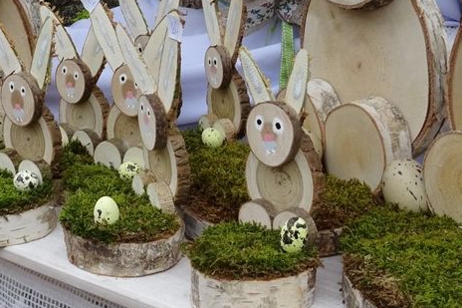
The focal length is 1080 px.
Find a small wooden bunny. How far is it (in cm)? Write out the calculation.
Pixel: (279, 149)
Edges: (245, 49), (282, 221)
Size in the image = sqrt((282 - 245)^2 + (221 - 49)^2) = 176 px
True size ≈ 17.2 cm
Depth = focal length * true size / size in the image = 1080 * 17.2 / 176 = 105.5 cm
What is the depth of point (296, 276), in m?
0.96
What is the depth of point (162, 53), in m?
1.18
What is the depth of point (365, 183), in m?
1.14
